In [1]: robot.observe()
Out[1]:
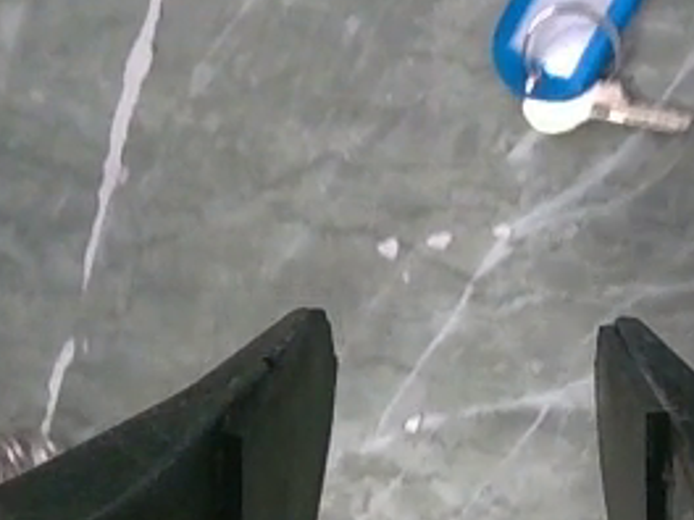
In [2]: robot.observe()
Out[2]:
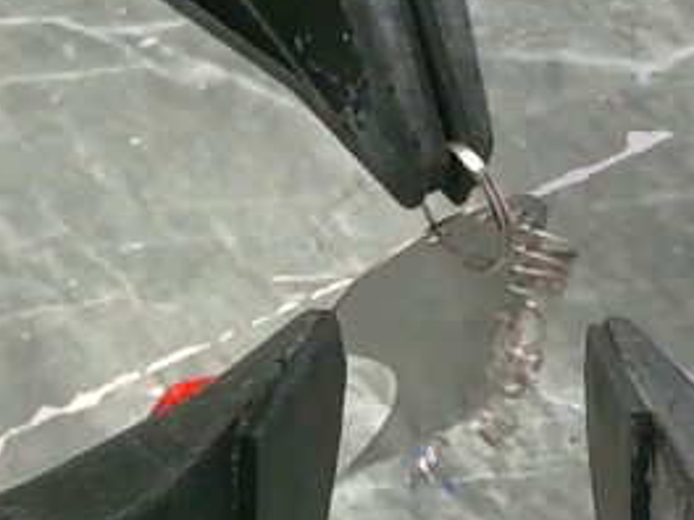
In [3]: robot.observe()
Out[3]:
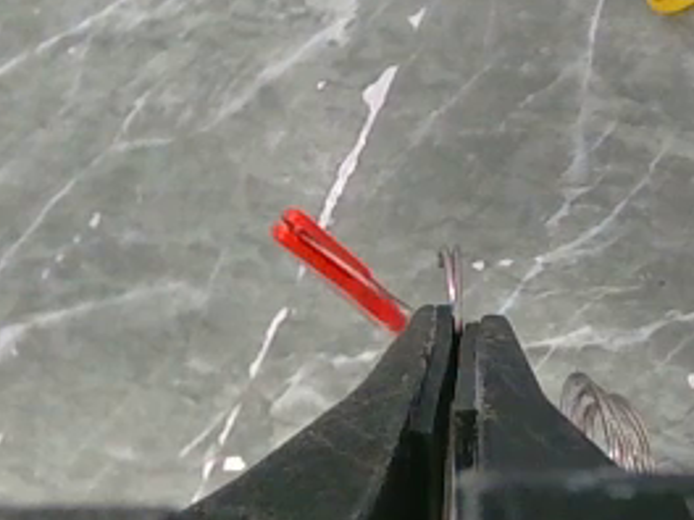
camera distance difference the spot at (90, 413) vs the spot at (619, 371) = 7 centimetres
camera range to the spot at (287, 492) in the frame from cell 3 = 9 centimetres
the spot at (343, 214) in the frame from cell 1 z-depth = 21 centimetres
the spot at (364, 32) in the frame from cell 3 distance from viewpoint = 45 centimetres
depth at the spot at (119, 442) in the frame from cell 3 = 43 centimetres
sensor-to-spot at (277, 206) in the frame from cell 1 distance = 22 centimetres
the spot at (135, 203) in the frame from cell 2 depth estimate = 42 centimetres
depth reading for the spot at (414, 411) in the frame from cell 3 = 10 centimetres
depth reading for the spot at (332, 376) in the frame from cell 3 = 41 centimetres
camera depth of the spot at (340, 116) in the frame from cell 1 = 21 centimetres
